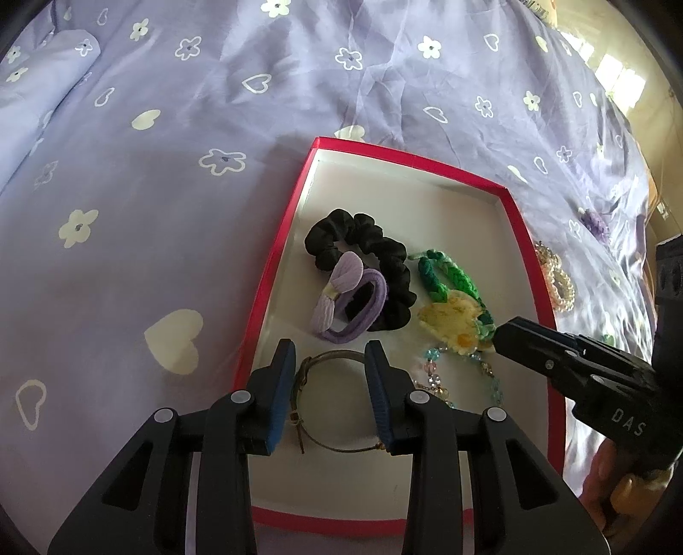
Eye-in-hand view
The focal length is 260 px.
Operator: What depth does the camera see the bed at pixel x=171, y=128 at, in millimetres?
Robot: Somewhere near 206 millimetres.
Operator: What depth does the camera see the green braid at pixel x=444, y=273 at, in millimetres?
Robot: Somewhere near 184 millimetres.
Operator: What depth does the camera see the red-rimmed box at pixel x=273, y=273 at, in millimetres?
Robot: Somewhere near 149 millimetres.
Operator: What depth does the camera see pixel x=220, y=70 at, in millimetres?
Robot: Somewhere near 243 millimetres.
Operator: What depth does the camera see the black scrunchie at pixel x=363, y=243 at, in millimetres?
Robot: Somewhere near 175 millimetres.
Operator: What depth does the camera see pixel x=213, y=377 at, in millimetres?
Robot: Somewhere near 124 millimetres.
